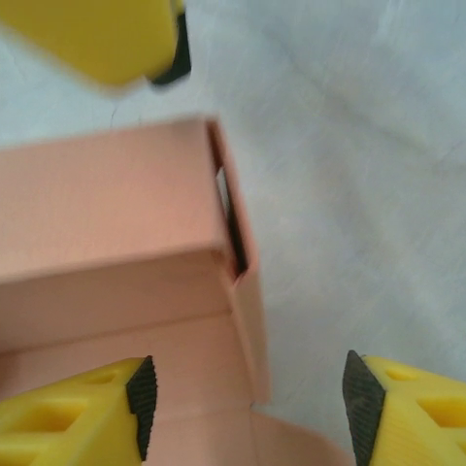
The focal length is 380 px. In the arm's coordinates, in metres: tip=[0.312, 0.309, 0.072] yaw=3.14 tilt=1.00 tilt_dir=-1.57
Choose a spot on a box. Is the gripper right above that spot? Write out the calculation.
Box: pixel (92, 251)
Where the gripper would land: (253, 409)
Gap right in the image ~ -0.027 m
Gap up in the image ~ 0.014 m
Image right, in the arm's axes = (cos(yaw), sin(yaw)) = (cos(3.14), sin(3.14)) = (-1.000, 0.002)
Image up, in the arm's axes = (-sin(yaw), cos(yaw)) = (-0.002, -1.000)
Move = gap right * image right + gap up * image up = -0.027 * (-1.000, 0.002) + 0.014 * (-0.002, -1.000) = (0.027, -0.014) m
New position = tip + move = (0.312, 0.309) + (0.027, -0.014) = (0.339, 0.295) m
Distance to move = sqrt(0.027**2 + (-0.014)**2) = 0.030 m
Lined up (within 0.02 m)? 0.030 >= 0.02, so no
